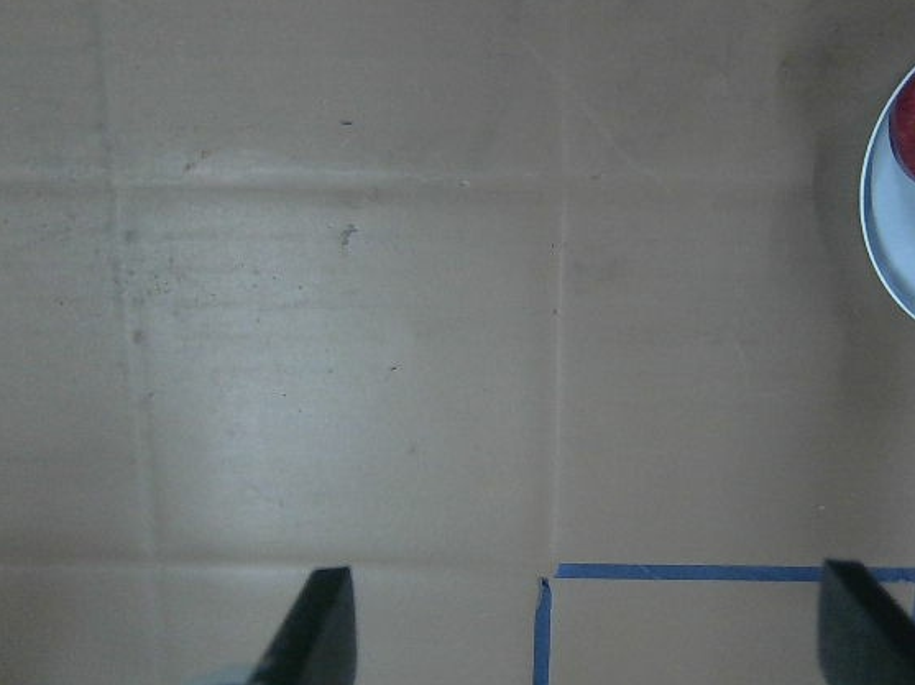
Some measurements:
Determine the left-right offset of the plate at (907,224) from the fingertips.
A) 7.8 inches to the left B) 7.8 inches to the right
Answer: B)
Given the gripper's current pointing direction, how far ahead of the fingertips is the plate?
A) 4.9 inches B) 10.5 inches
Answer: B)
how about the plate, up or down from the tool axis in the gripper cam?
A) up B) down
Answer: A)
